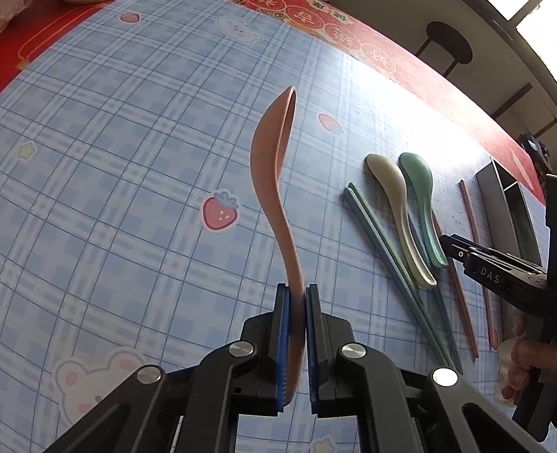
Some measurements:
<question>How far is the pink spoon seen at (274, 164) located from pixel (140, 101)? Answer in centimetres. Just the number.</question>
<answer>16.8</answer>
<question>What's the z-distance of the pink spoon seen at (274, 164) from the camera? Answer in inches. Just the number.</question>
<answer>4.7</answer>
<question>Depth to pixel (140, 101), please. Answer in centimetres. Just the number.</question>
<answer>21.5</answer>
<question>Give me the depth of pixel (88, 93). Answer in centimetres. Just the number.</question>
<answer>19.8</answer>
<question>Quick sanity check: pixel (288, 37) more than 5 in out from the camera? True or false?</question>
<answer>true</answer>
